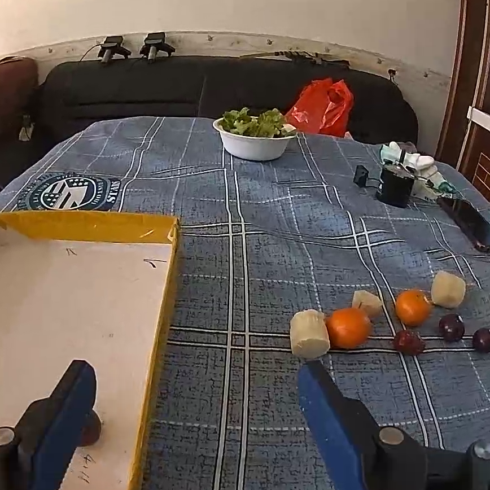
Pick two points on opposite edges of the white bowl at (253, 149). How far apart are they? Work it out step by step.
True size ≈ 11.4 cm
Edges: (220, 135), (284, 152)
Size in the image = √((284 − 220)² + (152 − 135)²) = 66 px
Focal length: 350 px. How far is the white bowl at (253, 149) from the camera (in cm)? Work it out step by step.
Depth = focal length × true size / size in the image = 350 × 11.4 / 66 = 60.5 cm
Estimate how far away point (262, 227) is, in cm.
40.3
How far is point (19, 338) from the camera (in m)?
0.27
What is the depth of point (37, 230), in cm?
36.4
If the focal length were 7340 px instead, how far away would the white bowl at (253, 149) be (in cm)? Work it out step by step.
Depth = focal length × true size / size in the image = 7340 × 11.4 / 66 = 1267.8 cm
